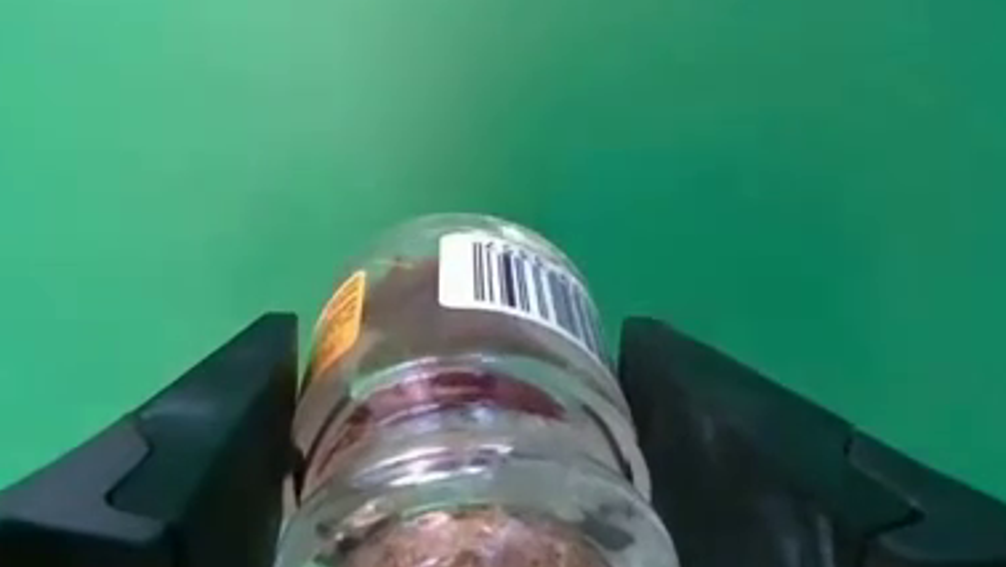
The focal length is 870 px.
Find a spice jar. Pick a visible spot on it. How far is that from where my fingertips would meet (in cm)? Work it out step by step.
Where the fingertips would meet: at (463, 363), depth ≈ 11.0 cm
Spice jar: at (477, 557), depth ≈ 7.0 cm
Forward = object depth - fingertip depth = 7.0 - 11.0 = -4.0 cm
Right of the fingertips ≈ -0.2 cm
Down from the fingertips ≈ 0.9 cm
Distance = √(forward² + right² + down²) = √((-4.0)² + (-0.2)² + 0.9²) = 4.1 cm
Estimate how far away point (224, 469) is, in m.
0.071
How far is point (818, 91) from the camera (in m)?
0.141
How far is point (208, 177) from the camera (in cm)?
15.7
